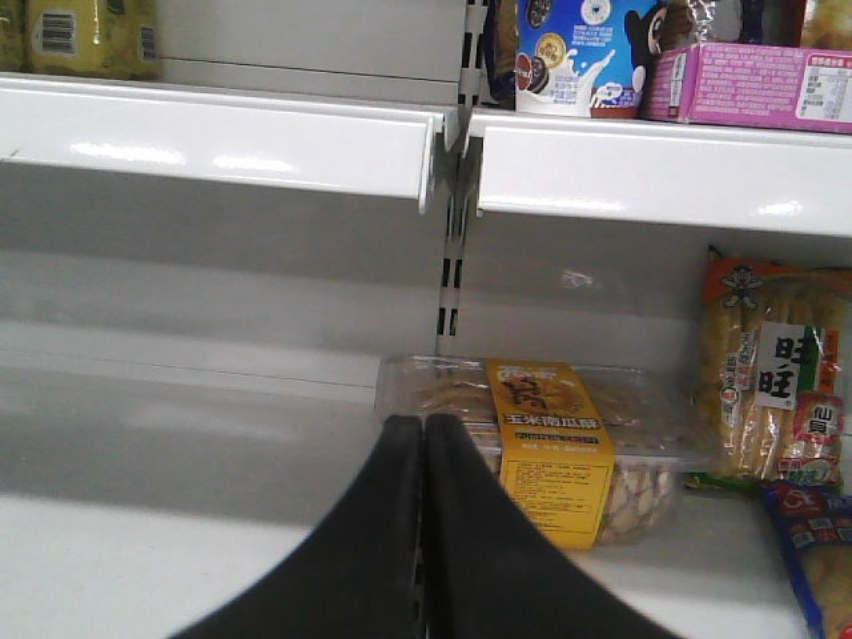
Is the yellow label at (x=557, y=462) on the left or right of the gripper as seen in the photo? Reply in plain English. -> Relative to my fingers, the yellow label at (x=557, y=462) is on my right.
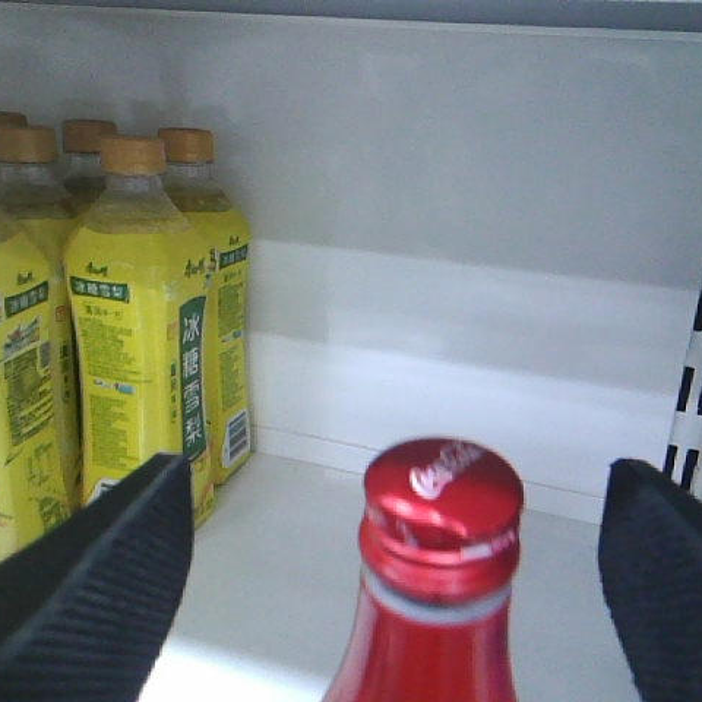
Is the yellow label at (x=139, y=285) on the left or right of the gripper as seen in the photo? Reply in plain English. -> Relative to my fingers, the yellow label at (x=139, y=285) is on my left.
